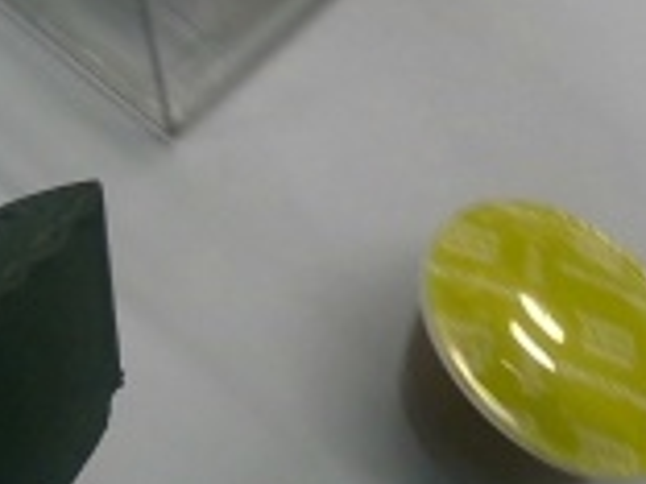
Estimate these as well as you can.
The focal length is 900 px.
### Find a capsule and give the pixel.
(565, 341)

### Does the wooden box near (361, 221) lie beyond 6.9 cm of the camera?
The camera can't see the wooden box from here.

